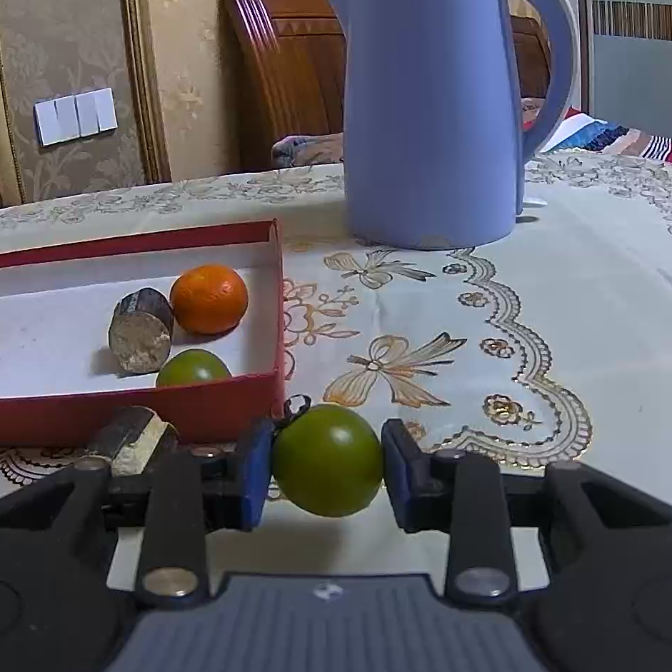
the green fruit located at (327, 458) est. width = 2.8 centimeters
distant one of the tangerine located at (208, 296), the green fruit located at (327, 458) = the tangerine
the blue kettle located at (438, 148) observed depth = 38.2 centimeters
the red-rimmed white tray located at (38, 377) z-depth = 27.5 centimeters
